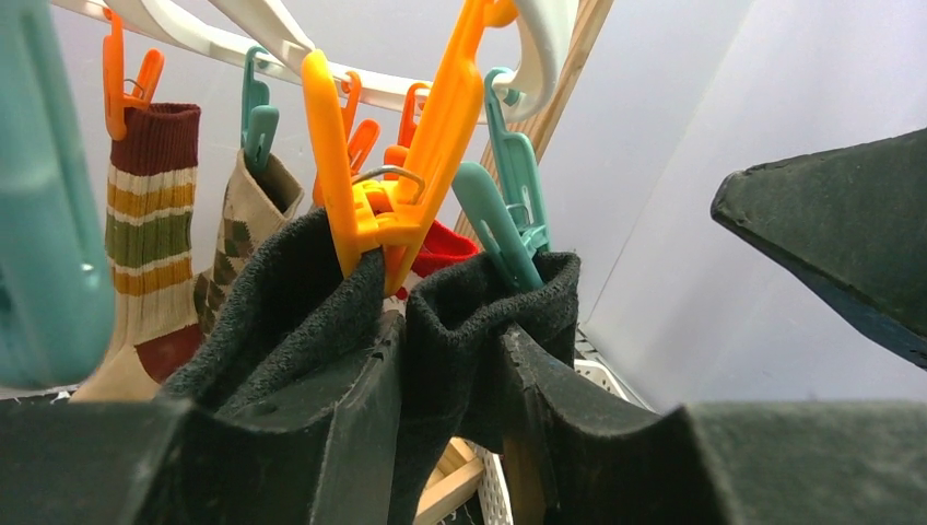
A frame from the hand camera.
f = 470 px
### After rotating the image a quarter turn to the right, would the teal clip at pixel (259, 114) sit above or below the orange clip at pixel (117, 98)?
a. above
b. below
b

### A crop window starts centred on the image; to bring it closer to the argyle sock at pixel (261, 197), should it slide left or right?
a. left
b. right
a

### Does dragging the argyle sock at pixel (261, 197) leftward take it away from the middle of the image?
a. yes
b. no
a

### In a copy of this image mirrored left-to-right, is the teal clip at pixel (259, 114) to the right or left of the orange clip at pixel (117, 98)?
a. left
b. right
a

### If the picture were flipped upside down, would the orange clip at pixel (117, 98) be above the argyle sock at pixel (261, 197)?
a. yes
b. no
b

